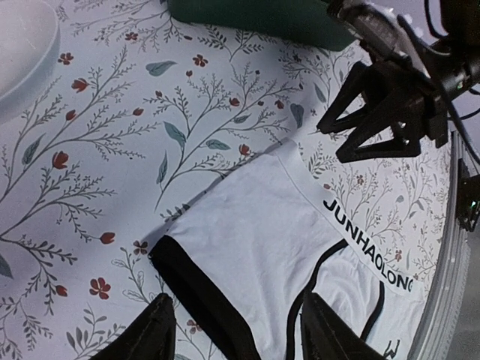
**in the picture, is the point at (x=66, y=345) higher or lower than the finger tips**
lower

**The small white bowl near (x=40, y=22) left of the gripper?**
yes

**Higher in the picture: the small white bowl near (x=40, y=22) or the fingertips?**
the small white bowl near (x=40, y=22)

